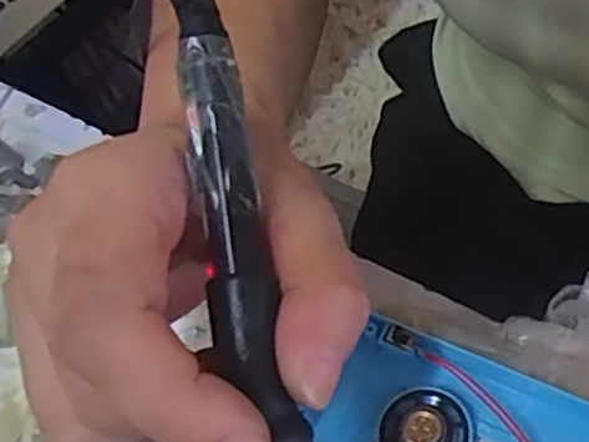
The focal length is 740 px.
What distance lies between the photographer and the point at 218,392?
0.512ft

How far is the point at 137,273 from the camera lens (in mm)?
157

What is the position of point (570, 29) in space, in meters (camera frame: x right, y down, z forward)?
(0.098, -0.068, 0.250)

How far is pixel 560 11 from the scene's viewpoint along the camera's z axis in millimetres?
246

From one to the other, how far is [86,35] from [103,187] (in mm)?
808

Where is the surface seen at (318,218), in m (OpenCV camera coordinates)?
(0.007, 0.000, 0.193)

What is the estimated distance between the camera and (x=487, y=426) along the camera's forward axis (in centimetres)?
22.6

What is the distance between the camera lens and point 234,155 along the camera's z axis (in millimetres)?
186

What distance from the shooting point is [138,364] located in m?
0.151

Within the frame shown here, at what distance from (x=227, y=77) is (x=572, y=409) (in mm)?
146

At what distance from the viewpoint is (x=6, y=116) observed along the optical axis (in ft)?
1.327

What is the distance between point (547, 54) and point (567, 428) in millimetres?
143

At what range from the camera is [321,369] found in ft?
0.569

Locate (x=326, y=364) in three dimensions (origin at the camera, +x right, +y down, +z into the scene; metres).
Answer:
(0.009, 0.034, 0.174)

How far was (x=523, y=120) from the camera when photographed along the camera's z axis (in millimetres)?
377
